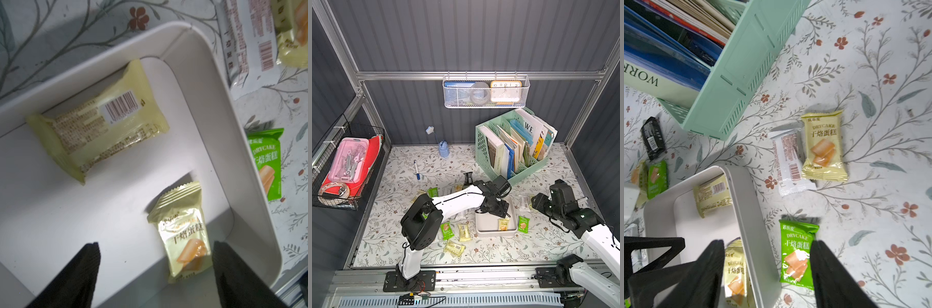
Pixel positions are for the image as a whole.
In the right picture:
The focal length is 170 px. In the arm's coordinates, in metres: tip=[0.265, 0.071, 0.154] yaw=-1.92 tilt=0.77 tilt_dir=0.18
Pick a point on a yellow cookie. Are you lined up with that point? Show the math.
Yellow cookie: at (823, 146)
Spot straight below the gripper: (819, 212)
Gap right in the picture ≈ 0.012 m
Gap up in the picture ≈ 0.077 m
Picture right, in the arm's axes = (cos(yaw), sin(yaw)) = (cos(-1.92), sin(-1.92)) = (-0.342, -0.940)
Picture up, in the arm's axes = (-sin(yaw), cos(yaw)) = (0.940, -0.342)
Move = gap right × picture right + gap up × picture up = 0.012 × (-0.342, -0.940) + 0.077 × (0.940, -0.342) = (0.068, -0.038) m
New position = tip + move = (0.265, 0.071) + (0.068, -0.038) = (0.333, 0.033) m
Distance to move = √(0.068² + (-0.038)²) = 0.078 m
Lined up (within 0.02 m)? 0.078 ≥ 0.02, so no
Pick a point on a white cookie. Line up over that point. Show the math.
White cookie: at (790, 163)
Spot straight below the gripper: (819, 212)
Gap right in the picture ≈ -0.034 m
Gap up in the picture ≈ 0.060 m
Picture right, in the arm's axes = (cos(yaw), sin(yaw)) = (cos(-1.92), sin(-1.92)) = (-0.342, -0.940)
Picture up, in the arm's axes = (-sin(yaw), cos(yaw)) = (0.940, -0.342)
Move = gap right × picture right + gap up × picture up = -0.034 × (-0.342, -0.940) + 0.060 × (0.940, -0.342) = (0.068, 0.011) m
New position = tip + move = (0.265, 0.071) + (0.068, 0.011) = (0.333, 0.082) m
Distance to move = √(0.068² + 0.011²) = 0.069 m
Lined up before moving (within 0.02 m)? 0.069 ≥ 0.02, so no
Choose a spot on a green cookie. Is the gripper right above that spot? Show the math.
Green cookie: at (796, 256)
Spot straight below the gripper: (819, 212)
Gap right in the picture ≈ -0.028 m
Gap up in the picture ≈ -0.051 m
Picture right, in the arm's axes = (cos(yaw), sin(yaw)) = (cos(-1.92), sin(-1.92)) = (-0.342, -0.940)
Picture up, in the arm's axes = (-sin(yaw), cos(yaw)) = (0.940, -0.342)
Move = gap right × picture right + gap up × picture up = -0.028 × (-0.342, -0.940) + (-0.051) × (0.940, -0.342) = (-0.038, 0.044) m
New position = tip + move = (0.265, 0.071) + (-0.038, 0.044) = (0.227, 0.115) m
Distance to move = √((-0.038)² + 0.044²) = 0.058 m
Lined up (within 0.02 m)? 0.058 ≥ 0.02, so no
